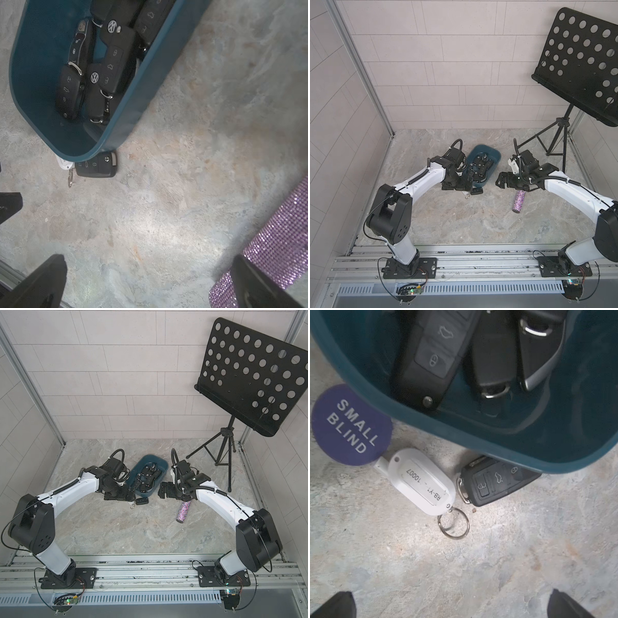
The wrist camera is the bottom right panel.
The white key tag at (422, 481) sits 5.7 inches from the camera.
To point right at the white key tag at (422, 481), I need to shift 0.8 inches to the left and 0.9 inches up.
